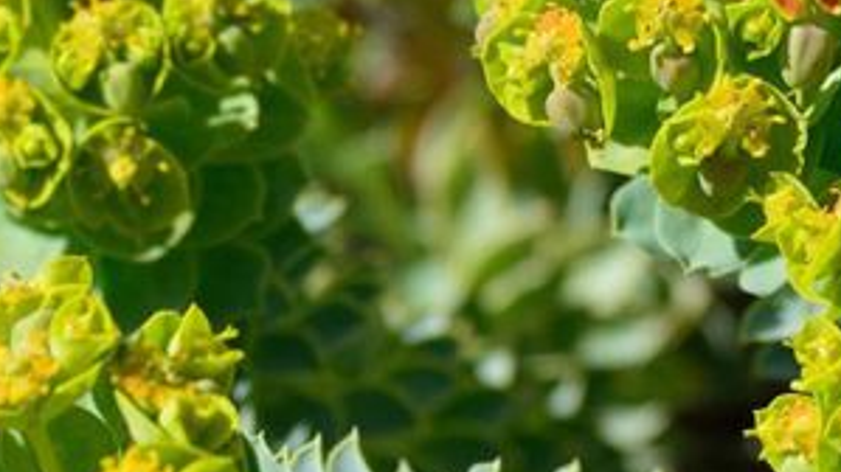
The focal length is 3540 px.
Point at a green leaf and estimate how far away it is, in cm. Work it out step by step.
Location: (673, 231)
Edge pixels: (611, 198), (738, 268)
Size in the image = √((738 - 611)² + (268 - 198)²) = 145 px
Actual size ≈ 1.8 cm
Distance = focal length × actual size / size in the image = 3540 × 1.8 / 145 = 43.9 cm
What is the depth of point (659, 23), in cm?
41.7
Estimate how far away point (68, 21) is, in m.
0.461
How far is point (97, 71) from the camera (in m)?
0.449
